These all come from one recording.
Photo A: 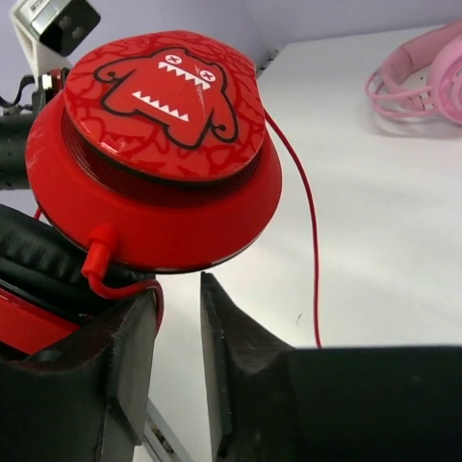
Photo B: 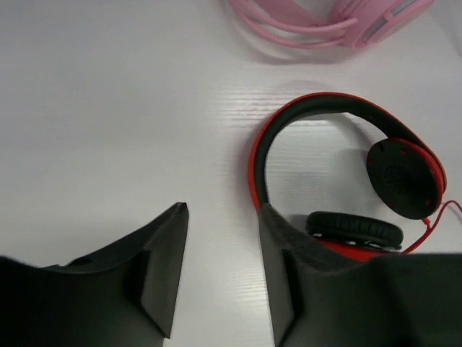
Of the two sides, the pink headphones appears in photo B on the right.
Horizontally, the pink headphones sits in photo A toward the right.
